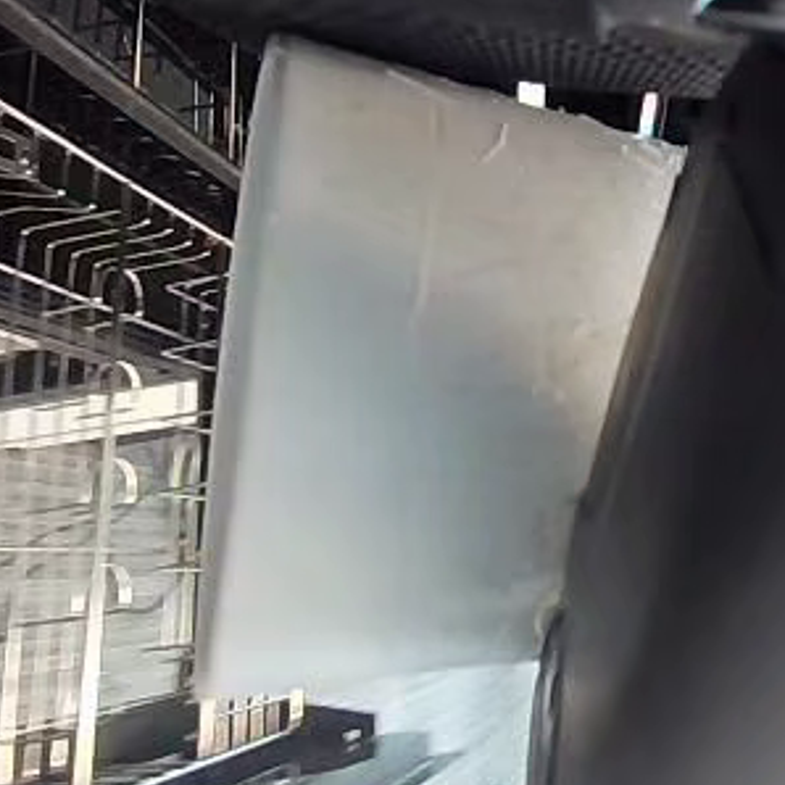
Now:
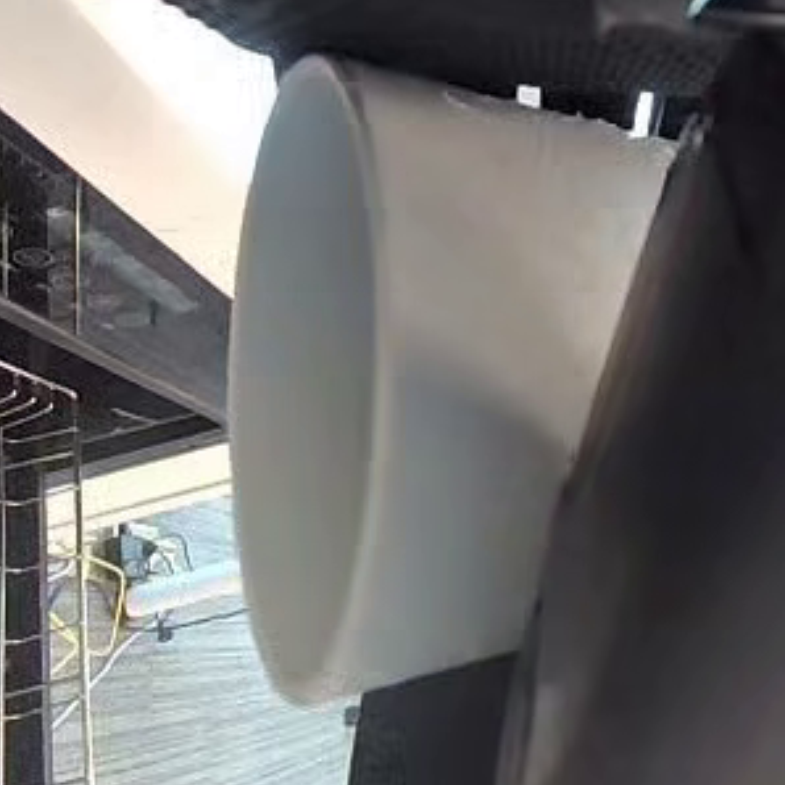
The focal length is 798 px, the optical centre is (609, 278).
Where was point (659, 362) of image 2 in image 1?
on the gripper
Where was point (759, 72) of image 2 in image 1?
on the gripper
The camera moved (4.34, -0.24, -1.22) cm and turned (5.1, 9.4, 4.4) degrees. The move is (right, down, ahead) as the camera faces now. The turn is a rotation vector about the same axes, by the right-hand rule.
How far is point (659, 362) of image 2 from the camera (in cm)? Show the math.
In image 1: it moves with the camera, so can't triangulate
Estimated depth ≈ 6.2 cm
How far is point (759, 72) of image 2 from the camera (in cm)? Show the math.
In image 1: it moves with the camera, so can't triangulate
Estimated depth ≈ 5.7 cm
